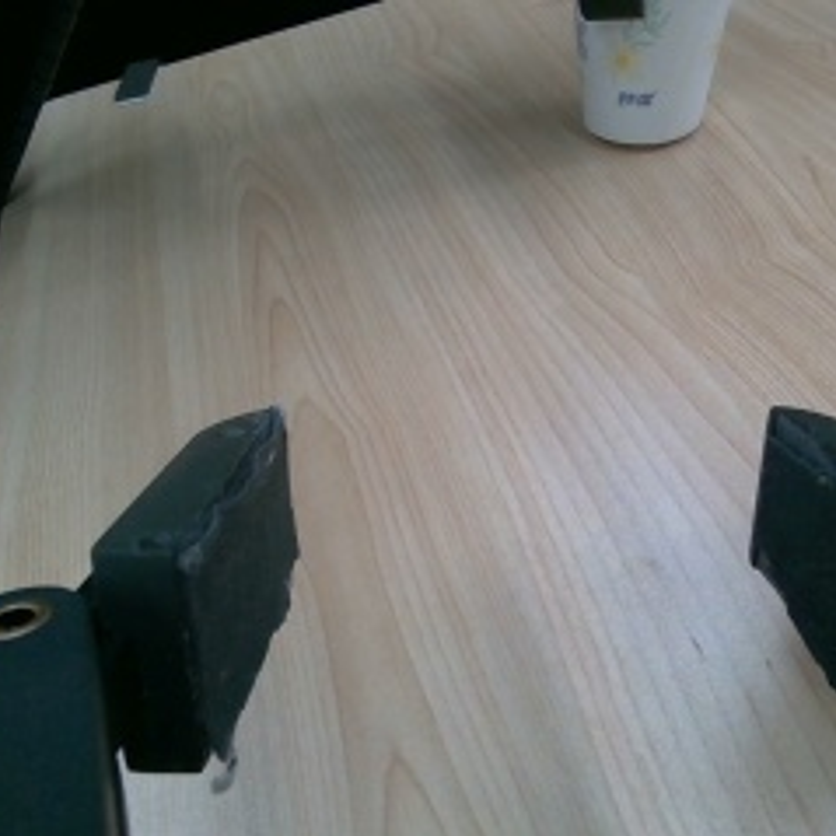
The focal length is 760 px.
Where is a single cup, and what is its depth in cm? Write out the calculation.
Pixel: (648, 61)
Endpoints: (582, 73), (711, 73)
Span in the image = 711 - 582 = 129 px
Real span: about 5.4 cm
Depth = focal length * real span / span in the image = 760 * 5.4 / 129 = 31.8 cm
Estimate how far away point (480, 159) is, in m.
0.349
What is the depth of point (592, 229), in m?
0.305
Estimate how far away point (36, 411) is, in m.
0.287
